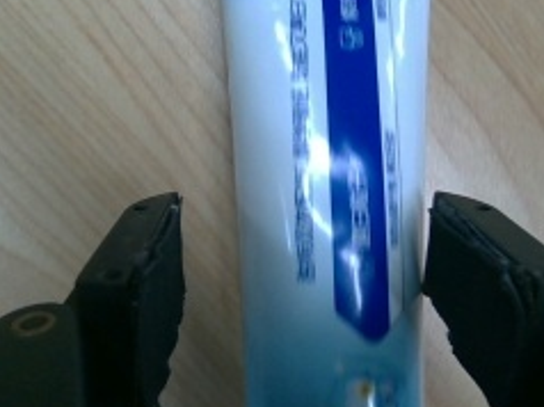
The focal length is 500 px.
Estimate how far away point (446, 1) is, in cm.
12.9
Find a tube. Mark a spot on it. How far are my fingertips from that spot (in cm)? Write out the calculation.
Where the fingertips would meet: at (301, 229), depth: about 11.2 cm
Tube: at (328, 211), depth: about 10.1 cm
Forward = object depth - fingertip depth = 10.1 - 11.2 = -1.1 cm
Right of the fingertips: about 0.5 cm
Down from the fingertips: about -0.4 cm
Total distance = sqrt(forward^2 + right^2 + down^2) = sqrt((-1.1)^2 + 0.5^2 + (-0.4)^2) = 1.3 cm
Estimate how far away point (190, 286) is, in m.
0.128
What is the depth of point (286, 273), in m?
0.091
